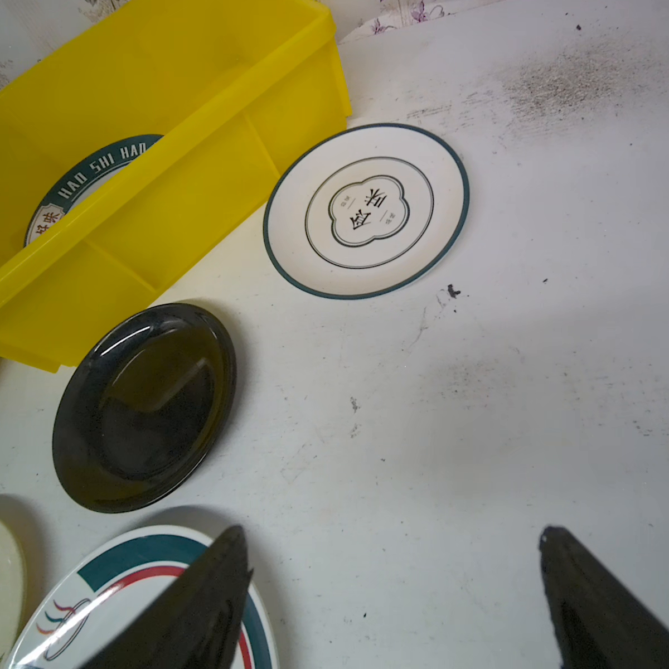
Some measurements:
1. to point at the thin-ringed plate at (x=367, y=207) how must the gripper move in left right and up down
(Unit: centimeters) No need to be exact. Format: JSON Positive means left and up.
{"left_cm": 2, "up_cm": 3}
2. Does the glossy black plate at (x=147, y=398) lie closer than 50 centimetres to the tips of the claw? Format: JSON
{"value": true}
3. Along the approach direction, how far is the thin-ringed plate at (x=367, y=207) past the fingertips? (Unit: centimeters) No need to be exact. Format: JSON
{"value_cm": 29}
